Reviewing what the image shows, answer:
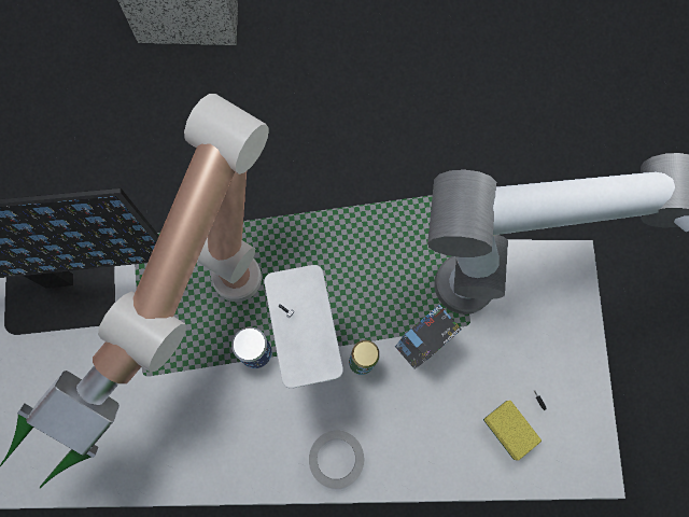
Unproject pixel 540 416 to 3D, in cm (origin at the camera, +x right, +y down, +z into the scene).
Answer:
(40.5, 32.5, 124.8)

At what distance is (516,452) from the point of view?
47.13 inches

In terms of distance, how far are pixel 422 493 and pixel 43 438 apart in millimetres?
752

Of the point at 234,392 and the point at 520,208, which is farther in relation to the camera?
the point at 234,392

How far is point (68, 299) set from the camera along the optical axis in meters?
1.272

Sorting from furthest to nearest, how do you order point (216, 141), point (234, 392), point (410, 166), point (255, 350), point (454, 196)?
point (410, 166), point (234, 392), point (255, 350), point (454, 196), point (216, 141)

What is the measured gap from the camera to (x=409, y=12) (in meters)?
2.508

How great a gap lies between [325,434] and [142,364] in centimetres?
49.3

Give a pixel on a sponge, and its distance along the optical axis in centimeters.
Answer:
(512, 430), 120.9 centimeters

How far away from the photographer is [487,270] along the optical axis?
1087mm

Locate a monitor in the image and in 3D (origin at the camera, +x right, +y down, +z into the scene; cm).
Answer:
(30,252), at (-52.8, -1.0, 103.2)

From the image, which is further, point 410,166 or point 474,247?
point 410,166

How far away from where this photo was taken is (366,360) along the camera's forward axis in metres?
1.134

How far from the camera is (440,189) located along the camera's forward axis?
915mm

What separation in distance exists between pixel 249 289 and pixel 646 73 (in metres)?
2.043

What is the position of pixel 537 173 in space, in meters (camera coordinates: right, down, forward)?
(0.742, -0.325, 2.323)

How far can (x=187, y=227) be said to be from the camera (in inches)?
32.11

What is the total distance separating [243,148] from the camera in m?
0.808

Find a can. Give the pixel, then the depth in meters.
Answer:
(364,357), 1.136 meters

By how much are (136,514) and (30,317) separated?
3.175 ft
